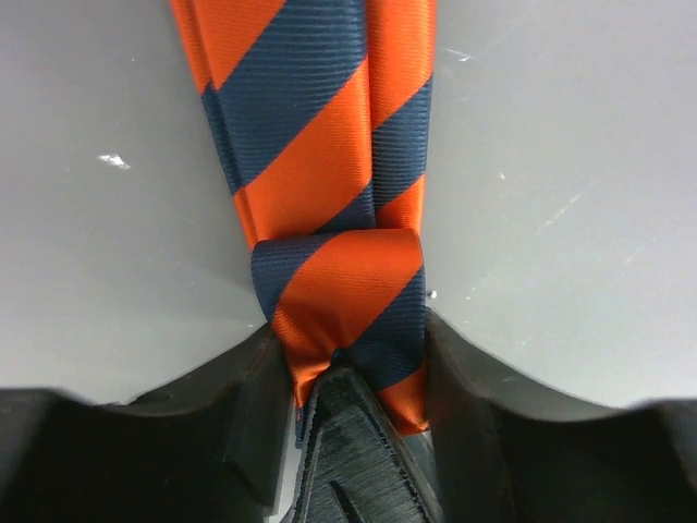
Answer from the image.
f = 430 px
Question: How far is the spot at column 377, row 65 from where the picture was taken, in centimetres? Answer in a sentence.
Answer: The camera is 9.4 cm from the spot at column 377, row 65.

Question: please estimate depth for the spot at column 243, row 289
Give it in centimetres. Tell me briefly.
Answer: 14.1 cm from the camera.

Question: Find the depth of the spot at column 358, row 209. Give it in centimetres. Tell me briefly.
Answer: Depth: 11.1 cm.

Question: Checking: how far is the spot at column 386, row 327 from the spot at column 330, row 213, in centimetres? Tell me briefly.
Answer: Roughly 3.4 cm in a straight line.

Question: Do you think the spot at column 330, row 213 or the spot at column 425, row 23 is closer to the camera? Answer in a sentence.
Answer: The spot at column 425, row 23 is closest.

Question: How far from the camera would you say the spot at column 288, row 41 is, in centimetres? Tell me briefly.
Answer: Maybe 8.7 cm.

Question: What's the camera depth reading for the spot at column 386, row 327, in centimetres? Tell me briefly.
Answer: 11.4 cm, roughly.

